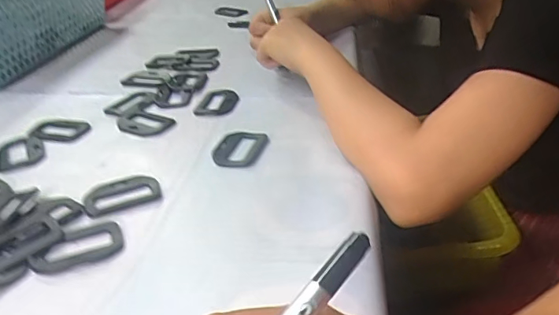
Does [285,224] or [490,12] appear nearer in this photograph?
[285,224]

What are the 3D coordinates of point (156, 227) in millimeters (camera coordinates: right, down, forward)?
(-93, 53, 372)

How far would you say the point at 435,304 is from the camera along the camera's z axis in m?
0.593

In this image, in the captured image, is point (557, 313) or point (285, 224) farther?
point (285, 224)

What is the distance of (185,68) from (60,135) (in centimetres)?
19.7

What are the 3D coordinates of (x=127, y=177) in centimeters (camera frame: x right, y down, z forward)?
(-13.5, 1.8, 43.4)

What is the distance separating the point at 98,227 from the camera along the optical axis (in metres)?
0.371

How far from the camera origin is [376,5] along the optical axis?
21.57 inches

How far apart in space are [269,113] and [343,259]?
35.3 cm

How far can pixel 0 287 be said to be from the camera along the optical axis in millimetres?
323

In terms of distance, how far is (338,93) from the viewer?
469 mm

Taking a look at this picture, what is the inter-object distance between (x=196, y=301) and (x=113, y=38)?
60.3 centimetres

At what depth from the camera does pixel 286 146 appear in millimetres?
471

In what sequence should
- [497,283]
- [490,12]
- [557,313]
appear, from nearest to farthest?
1. [557,313]
2. [490,12]
3. [497,283]

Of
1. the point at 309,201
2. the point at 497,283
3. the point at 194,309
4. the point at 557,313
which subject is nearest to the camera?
the point at 557,313

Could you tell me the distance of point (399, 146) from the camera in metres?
0.383

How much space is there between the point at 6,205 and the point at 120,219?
0.104m

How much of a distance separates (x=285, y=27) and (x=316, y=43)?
0.062m

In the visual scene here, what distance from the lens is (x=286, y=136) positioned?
1.600 feet

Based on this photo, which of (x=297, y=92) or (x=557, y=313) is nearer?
(x=557, y=313)

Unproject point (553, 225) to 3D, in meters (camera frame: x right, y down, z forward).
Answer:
(0.330, 0.082, 0.593)

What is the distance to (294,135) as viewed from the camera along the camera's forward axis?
485mm

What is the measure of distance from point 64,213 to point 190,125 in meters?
0.166
